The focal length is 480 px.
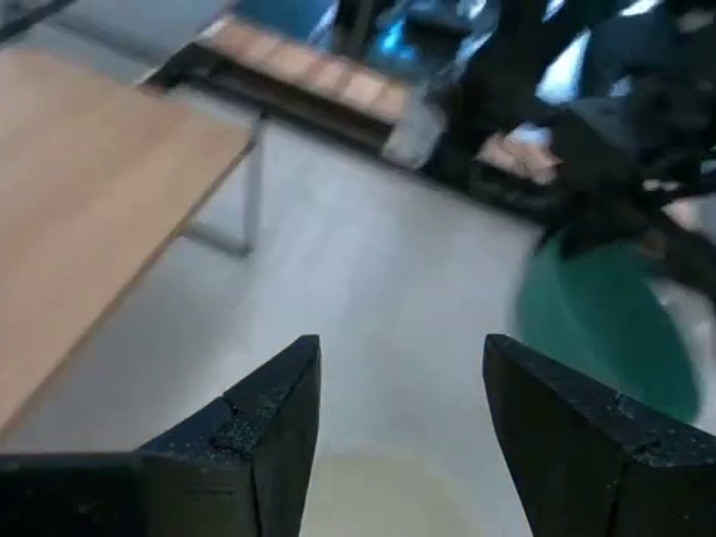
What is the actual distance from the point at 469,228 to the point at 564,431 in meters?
0.557

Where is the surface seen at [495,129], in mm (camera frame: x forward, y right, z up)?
(557, 159, 161)

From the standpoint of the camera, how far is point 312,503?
1.215ft

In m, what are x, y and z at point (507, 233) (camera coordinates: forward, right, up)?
(0.625, 0.194, 0.045)

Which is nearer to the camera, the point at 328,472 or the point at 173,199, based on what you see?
the point at 173,199

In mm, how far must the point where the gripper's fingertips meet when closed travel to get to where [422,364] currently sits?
373

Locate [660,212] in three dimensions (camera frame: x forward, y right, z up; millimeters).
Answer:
(302, 190, 35)

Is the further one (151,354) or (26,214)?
(151,354)

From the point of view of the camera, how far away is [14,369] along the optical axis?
23.7 centimetres

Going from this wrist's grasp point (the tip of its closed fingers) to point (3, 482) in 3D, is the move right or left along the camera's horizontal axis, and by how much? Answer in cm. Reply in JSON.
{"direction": "left", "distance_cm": 3.6}

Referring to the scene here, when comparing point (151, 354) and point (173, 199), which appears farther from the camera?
point (151, 354)

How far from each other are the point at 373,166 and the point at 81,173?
0.392m

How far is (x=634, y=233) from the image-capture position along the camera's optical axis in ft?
1.007

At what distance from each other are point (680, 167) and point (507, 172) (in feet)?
1.230

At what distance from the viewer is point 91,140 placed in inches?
13.01

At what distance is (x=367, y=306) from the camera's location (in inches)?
19.65

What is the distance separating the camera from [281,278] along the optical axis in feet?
1.626

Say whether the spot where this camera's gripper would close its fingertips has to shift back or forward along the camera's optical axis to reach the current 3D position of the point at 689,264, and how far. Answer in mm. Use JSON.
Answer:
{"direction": "forward", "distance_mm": 170}

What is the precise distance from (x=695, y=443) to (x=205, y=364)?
0.406 m

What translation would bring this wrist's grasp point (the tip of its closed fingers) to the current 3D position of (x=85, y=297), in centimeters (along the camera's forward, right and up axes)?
(15.9, -16.2, 0.4)

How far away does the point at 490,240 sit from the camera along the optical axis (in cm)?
60.8

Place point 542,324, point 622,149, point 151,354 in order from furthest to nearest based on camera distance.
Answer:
1. point 151,354
2. point 542,324
3. point 622,149

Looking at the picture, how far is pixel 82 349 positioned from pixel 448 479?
302mm

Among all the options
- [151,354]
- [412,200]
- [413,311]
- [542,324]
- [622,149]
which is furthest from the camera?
[412,200]

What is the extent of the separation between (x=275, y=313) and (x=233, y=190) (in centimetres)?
17.2

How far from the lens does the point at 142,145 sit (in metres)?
0.339

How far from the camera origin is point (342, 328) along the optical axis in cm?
47.5
